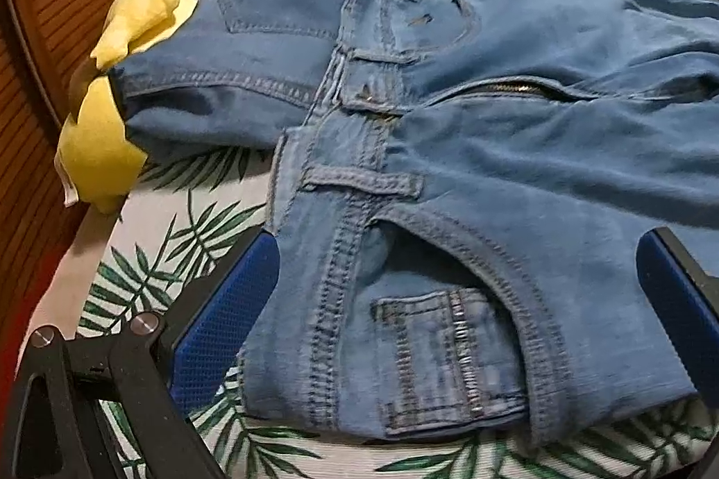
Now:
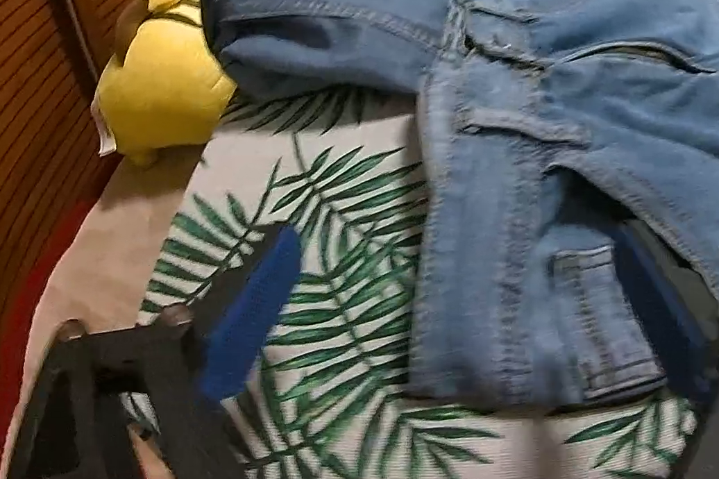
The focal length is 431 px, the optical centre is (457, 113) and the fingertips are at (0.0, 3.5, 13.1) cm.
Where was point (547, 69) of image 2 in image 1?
[403, 117]
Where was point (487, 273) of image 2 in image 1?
[303, 318]
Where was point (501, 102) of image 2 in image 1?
[343, 157]
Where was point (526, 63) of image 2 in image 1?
[383, 113]
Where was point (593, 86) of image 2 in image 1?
[452, 129]
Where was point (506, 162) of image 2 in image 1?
[335, 216]
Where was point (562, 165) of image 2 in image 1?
[384, 219]
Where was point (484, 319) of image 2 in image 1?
[294, 357]
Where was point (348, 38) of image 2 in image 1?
[223, 105]
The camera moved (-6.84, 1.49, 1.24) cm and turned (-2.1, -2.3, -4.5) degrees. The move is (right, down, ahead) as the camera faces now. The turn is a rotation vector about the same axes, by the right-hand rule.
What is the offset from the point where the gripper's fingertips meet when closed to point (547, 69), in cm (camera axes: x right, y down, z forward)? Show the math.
Same point in image 1: (403, 117)
Lens distortion: small
With the camera's turn undone = (403, 117) rotated by (2.1, 2.3, 4.5) degrees = (421, 98)
Disparity in x = 421 − 547 = -126 px
Pixels from centre = 421 − 457 = -36 px
Depth = (focal length × move right − pixels from centre × move ahead) ÷ disparity = (431 × (-6.84) − (-36) × 1.24) ÷ (-126) = (-2948.04 − (-44.64)) ÷ (-126) = -2903.4 ÷ (-126) = 23.0 cm
Right of the camera = (x − centre x) × depth ÷ focal length = (547 − 457) × 23.0 ÷ 431 = 4.8 cm
Down from the camera = (y − centre y) × depth ÷ focal length = (69 − 113) × 23.0 ÷ 431 = -2.3 cm
Offset = (right, down, depth) − fingertips = (4.8, -2.3, 23.0) − (0.0, 3.5, 13.1) = (4.8, -5.8, 9.9) cm
Between the fingers? no
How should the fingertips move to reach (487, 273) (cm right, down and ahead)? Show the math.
Same point in image 1: (303, 318)
Lens distortion: too large to triangulate
Depth by eye ≈ 14.0 cm
Right of the camera ≈ 1.0 cm
Down from the camera ≈ 5.5 cm
Offset = (right, down, depth) − fingertips = (1.0, 5.5, 14.0) − (0.0, 3.5, 13.1) = (1.0, 2.0, 0.9) cm
Between the fingers? no
